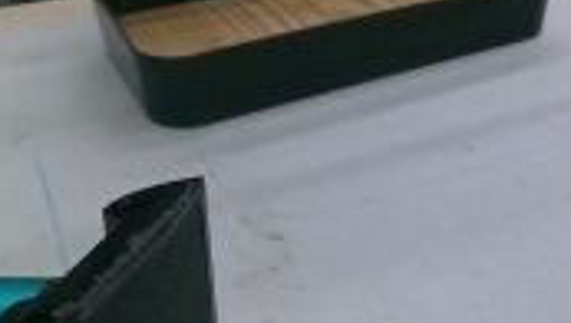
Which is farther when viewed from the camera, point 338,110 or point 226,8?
point 226,8

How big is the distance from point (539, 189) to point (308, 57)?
0.350ft

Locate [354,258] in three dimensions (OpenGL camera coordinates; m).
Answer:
(0.022, -0.030, -0.221)

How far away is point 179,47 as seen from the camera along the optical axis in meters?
0.33

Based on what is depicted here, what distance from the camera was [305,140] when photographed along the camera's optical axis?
0.909 feet

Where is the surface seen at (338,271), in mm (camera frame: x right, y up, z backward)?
(17, -33, -216)

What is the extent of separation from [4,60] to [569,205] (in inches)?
9.97

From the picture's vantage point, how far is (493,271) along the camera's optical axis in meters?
0.21

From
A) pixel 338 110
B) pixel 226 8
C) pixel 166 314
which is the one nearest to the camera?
pixel 166 314

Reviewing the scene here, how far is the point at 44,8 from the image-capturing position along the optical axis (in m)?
0.39

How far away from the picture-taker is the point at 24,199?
0.26 m

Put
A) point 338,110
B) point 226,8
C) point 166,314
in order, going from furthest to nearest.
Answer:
1. point 226,8
2. point 338,110
3. point 166,314

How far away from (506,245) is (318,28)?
11.9cm

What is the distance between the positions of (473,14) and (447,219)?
12.3 centimetres

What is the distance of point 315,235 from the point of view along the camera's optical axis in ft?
0.76

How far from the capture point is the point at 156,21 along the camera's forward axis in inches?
13.82

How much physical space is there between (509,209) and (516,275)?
1.26 inches

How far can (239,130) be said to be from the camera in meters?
0.29

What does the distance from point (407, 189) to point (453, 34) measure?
0.10 meters

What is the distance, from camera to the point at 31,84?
0.32 metres

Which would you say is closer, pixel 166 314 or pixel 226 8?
pixel 166 314

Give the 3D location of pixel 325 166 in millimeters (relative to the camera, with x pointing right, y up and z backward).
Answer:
(15, -2, -262)
